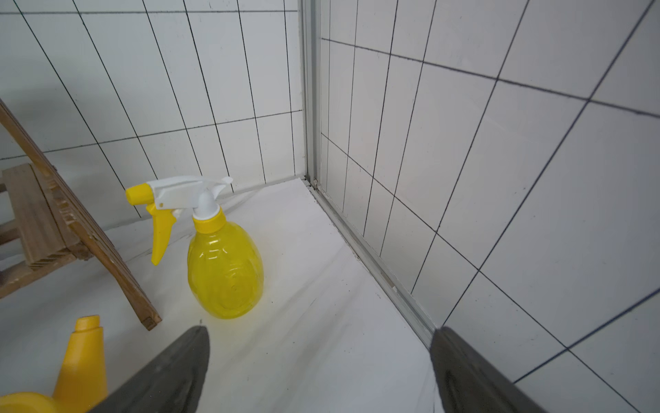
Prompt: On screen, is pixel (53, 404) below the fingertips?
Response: Yes.

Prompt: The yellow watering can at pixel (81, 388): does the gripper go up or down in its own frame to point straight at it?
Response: It's down in the gripper's frame.

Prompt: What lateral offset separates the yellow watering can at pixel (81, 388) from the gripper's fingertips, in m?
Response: It's 0.176 m left.

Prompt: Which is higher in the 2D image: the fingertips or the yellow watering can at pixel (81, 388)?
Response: The fingertips are higher in the 2D image.

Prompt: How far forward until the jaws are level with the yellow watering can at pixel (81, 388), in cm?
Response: About 3.1 cm along the axis.

